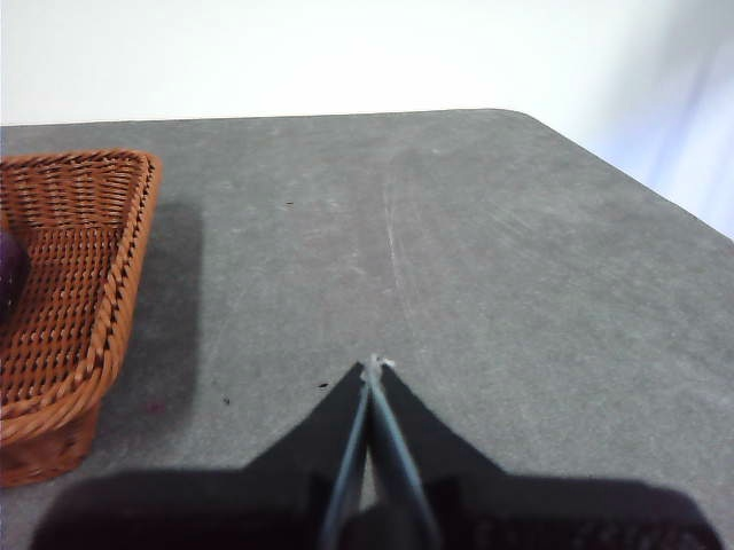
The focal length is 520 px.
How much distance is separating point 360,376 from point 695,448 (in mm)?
244

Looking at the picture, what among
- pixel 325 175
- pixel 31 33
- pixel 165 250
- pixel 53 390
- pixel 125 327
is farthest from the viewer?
pixel 31 33

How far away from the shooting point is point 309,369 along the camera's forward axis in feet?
1.018

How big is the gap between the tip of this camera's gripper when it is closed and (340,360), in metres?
0.198

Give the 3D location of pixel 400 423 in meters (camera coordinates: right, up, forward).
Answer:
(0.005, -0.027, 0.095)

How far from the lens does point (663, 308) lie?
0.379m

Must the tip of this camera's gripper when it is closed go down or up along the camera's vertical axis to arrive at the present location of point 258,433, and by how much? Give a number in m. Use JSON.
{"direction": "down", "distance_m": 0.054}

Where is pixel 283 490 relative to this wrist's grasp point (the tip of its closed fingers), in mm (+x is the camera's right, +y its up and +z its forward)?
(-11, 7, -68)

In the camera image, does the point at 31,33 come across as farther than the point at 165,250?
Yes

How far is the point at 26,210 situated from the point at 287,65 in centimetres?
39.6

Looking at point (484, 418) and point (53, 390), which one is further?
point (484, 418)

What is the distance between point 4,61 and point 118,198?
36.8 centimetres

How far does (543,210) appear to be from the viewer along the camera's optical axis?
1.675 feet

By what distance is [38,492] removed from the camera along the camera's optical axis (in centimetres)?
23.6

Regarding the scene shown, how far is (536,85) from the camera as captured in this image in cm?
76.6

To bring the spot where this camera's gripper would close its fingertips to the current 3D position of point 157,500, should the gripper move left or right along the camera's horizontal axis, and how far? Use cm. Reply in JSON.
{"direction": "left", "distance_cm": 2.3}

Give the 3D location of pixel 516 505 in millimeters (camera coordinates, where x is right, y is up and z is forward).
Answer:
(15, -24, 54)

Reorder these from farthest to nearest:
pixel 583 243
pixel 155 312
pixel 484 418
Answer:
pixel 583 243 → pixel 155 312 → pixel 484 418

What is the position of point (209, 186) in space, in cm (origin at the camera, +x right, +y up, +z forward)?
(-16.9, 8.9, 52.6)

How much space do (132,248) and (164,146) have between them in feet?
1.184

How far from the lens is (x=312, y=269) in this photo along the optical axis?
403mm

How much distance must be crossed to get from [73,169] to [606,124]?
74.5 centimetres

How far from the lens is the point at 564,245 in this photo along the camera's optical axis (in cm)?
45.1

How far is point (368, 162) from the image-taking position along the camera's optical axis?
0.602m

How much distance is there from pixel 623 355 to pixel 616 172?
0.345 meters

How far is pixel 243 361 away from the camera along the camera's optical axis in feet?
1.032

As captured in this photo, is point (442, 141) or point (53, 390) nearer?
point (53, 390)
